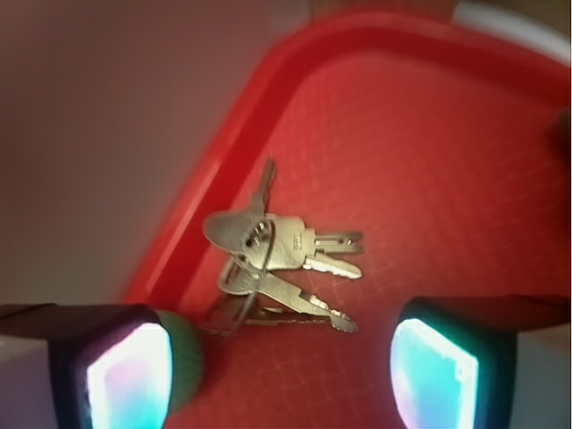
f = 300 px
Give the 3D distance separating the point at (x=321, y=392) and the point at (x=468, y=131). Answer in centimetres. Number only. -> 13.2
What distance separates the point at (x=160, y=298) from the point at (x=376, y=331) (centimetres)? Number only. -> 9.5
Measure the straight-line distance from the point at (x=510, y=130) to the point at (x=342, y=208). Answer in centimetres. Number only. -> 8.5
What's the z-distance of the point at (x=321, y=392) from the camera (centimetres)? Number only. -> 11.8
How far away does the point at (x=510, y=130) sit from the point where this was shot (centimetres)? Number only. -> 12.5
How much distance separates the camera from the point at (x=376, y=331) (centimetres)? Number only. -> 11.9
